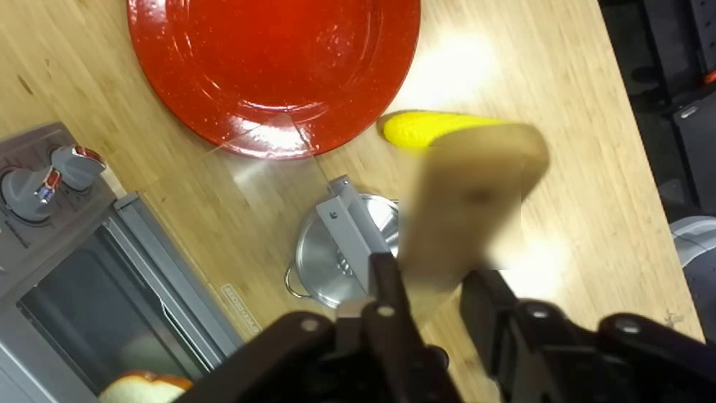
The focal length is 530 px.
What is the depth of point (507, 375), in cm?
13.2
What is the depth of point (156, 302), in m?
0.476
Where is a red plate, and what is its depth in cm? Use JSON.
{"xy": [273, 39], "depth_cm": 49.4}
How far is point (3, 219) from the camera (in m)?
0.319
